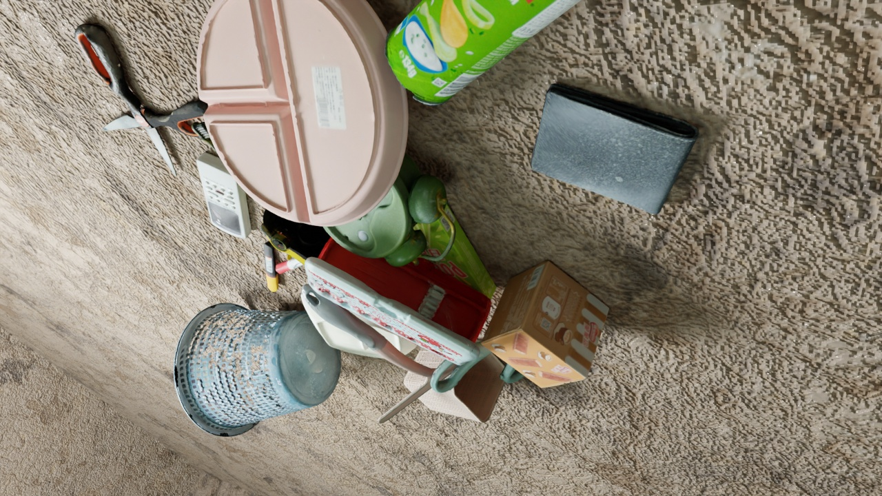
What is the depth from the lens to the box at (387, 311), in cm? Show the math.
Opposite edges: (304, 265), (478, 350)
True size across the view ≈ 20.8 cm
Apparent size = √((478 - 304)² + (350 - 265)²) = 194 px
Focal length ≈ 630 px
Depth = focal length · true size / apparent size = 630 · 20.8 / 194 = 67.5 cm
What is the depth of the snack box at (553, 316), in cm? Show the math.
Opposite edges: (502, 294), (593, 359)
True size across the view ≈ 12.3 cm
Apparent size = √((593 - 502)² + (359 - 294)²) = 112 px
Depth = focal length · true size / apparent size = 630 · 12.3 / 112 = 69.2 cm
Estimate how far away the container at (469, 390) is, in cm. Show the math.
Opposite edges: (403, 384), (504, 384)
True size across the view ≈ 14.5 cm
Apparent size = 504 - 403 = 101 px
Depth = focal length · true size / apparent size = 630 · 14.5 / 101 = 90.4 cm
